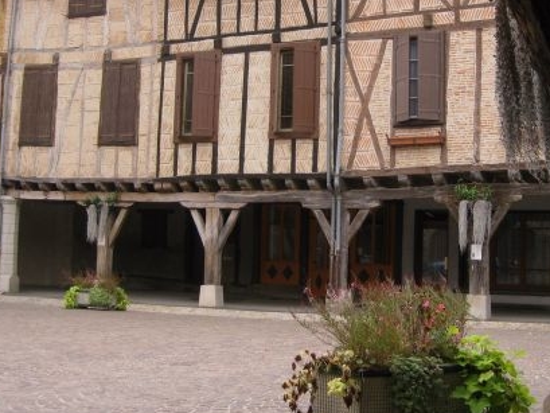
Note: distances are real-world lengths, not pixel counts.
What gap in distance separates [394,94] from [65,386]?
9.47 meters

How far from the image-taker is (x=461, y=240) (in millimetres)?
15475

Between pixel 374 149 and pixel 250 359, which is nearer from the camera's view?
pixel 250 359

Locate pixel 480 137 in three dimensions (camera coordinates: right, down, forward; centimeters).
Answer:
(356, -118, 1527)

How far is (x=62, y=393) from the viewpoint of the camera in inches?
315

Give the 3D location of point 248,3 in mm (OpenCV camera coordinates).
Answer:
(-540, -4065, 17856)

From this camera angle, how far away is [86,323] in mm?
15041

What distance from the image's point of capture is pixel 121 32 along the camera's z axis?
19.4 m

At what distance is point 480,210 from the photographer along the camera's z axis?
603 inches

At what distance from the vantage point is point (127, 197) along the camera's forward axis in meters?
19.4

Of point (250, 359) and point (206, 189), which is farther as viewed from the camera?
point (206, 189)

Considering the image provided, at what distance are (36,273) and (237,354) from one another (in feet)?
46.5

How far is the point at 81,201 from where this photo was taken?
19.9m

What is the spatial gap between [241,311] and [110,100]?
217 inches

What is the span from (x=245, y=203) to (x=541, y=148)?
12.3 metres

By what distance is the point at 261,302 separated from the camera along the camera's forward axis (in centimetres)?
1982

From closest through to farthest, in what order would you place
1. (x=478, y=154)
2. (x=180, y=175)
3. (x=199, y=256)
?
(x=478, y=154) < (x=180, y=175) < (x=199, y=256)

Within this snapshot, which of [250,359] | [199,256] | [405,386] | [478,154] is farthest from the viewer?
[199,256]

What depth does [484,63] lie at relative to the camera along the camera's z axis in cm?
1532

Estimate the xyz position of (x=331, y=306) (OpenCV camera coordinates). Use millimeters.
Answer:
(400, 701, 6350)

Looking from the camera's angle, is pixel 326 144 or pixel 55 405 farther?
pixel 326 144

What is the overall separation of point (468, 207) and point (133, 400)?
9.14 m

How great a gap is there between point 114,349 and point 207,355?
1.35m
